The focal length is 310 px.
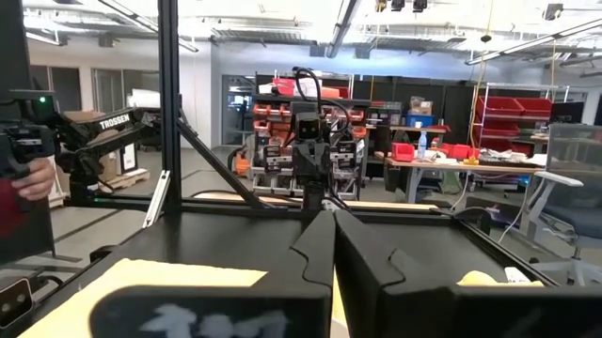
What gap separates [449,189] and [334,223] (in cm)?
353.2

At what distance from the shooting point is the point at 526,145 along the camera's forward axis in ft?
10.971

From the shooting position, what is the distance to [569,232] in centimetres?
183.4

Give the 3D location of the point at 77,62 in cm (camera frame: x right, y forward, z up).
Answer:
(-351.1, 469.4, 169.6)

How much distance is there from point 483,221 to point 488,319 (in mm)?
825

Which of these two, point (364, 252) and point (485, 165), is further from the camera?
point (485, 165)

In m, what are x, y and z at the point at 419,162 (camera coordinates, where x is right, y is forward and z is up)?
(0.878, 2.259, 0.058)

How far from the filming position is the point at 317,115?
0.598m

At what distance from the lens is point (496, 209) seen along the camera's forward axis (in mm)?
2873

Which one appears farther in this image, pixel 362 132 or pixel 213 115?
pixel 213 115

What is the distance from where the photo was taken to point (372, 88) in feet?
12.793

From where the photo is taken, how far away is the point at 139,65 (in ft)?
15.603

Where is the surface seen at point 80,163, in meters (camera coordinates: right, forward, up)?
(-0.526, 0.713, 0.016)

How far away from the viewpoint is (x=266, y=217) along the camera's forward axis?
2.366 ft

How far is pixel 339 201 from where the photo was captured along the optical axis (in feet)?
2.519

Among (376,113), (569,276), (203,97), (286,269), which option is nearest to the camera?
(286,269)

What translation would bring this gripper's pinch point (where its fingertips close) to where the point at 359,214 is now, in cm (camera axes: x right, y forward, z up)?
(12.9, 62.7, -8.8)

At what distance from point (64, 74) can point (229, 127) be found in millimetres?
2647

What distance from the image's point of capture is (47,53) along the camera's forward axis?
4604 millimetres

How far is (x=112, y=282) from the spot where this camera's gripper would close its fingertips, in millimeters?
408

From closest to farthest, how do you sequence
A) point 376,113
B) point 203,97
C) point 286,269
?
point 286,269 < point 376,113 < point 203,97

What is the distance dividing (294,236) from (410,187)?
214.3 cm

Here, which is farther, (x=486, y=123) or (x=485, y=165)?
(x=486, y=123)

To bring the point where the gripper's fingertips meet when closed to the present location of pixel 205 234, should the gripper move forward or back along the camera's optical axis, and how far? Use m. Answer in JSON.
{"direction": "forward", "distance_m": 0.496}

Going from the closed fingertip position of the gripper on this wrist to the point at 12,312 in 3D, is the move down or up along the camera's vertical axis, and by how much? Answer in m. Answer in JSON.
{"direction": "down", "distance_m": 0.140}

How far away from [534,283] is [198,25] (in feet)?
17.394

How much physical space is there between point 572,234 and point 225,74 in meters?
4.773
